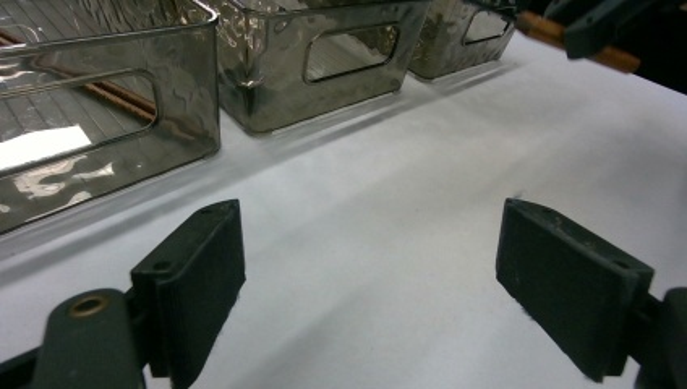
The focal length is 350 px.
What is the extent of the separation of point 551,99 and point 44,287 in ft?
1.374

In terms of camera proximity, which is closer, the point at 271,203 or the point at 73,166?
the point at 73,166

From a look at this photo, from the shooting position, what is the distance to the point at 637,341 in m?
0.063

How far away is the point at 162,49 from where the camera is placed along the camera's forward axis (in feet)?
0.475

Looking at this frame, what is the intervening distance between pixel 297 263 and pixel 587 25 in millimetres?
189

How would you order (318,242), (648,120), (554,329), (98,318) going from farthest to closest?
(648,120), (318,242), (554,329), (98,318)

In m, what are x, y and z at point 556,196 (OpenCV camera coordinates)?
(0.149, 0.001, 0.244)

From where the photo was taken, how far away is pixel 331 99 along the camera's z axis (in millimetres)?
246

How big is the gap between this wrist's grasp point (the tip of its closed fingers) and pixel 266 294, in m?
0.068

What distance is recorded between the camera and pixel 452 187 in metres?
0.229

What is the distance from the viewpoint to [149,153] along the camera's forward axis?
0.563ft

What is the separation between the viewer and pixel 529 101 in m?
0.344

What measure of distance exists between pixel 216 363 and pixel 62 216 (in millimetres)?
101

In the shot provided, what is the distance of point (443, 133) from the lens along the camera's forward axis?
272 mm

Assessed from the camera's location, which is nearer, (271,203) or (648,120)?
(271,203)

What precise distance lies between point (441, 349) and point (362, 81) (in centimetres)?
18.6

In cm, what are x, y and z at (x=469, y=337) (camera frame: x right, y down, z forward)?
(5.6, 6.4, 15.7)

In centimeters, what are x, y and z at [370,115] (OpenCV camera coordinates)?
(2.1, -6.0, 26.9)

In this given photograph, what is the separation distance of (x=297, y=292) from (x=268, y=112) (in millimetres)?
113

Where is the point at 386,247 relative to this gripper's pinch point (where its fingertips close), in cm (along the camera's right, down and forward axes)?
(1.3, 2.0, 7.0)

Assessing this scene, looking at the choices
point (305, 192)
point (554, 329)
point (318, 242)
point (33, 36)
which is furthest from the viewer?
point (33, 36)

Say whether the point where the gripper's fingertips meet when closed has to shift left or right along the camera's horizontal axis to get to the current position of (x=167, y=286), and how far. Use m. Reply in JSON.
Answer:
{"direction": "left", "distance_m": 0.040}

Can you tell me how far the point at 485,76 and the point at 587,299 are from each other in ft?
1.126

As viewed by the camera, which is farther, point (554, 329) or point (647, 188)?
point (647, 188)

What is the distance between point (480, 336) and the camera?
6.23 inches

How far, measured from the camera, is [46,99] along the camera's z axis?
20.9 centimetres

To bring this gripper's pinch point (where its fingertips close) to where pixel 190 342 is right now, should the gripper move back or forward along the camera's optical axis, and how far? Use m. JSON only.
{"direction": "back", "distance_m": 0.046}
